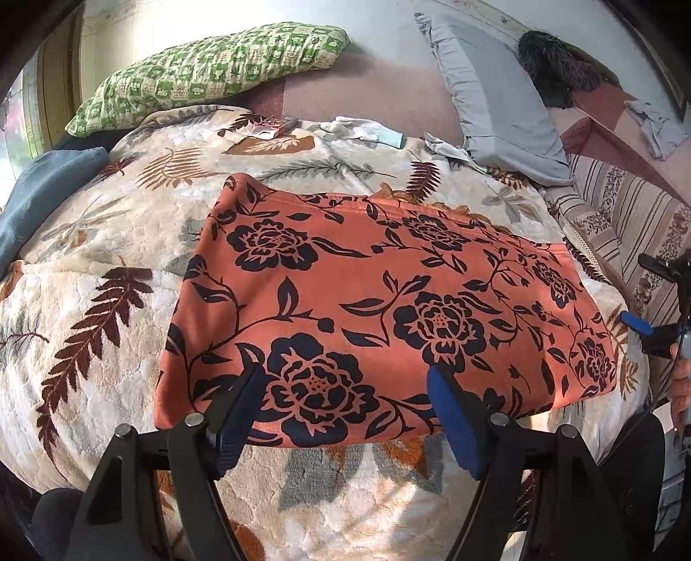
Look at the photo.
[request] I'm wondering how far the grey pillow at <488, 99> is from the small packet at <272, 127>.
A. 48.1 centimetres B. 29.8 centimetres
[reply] A. 48.1 centimetres
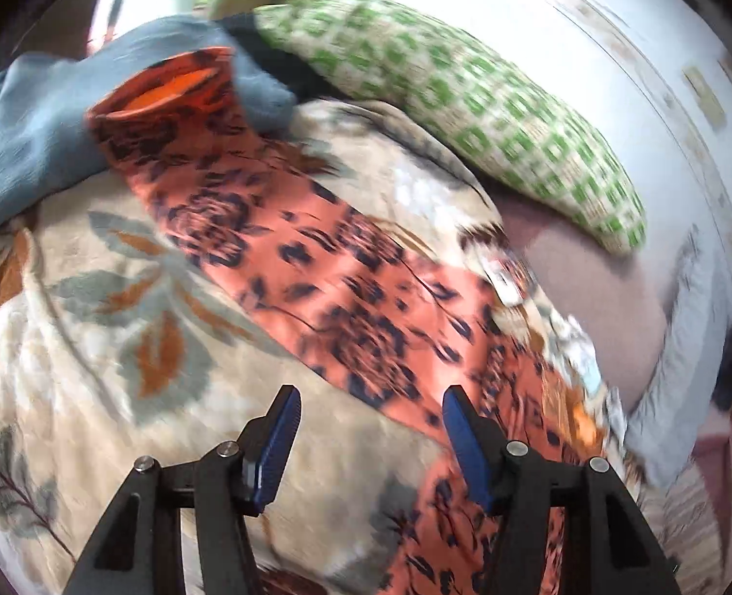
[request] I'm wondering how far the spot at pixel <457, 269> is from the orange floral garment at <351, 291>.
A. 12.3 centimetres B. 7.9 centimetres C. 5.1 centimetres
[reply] A. 12.3 centimetres
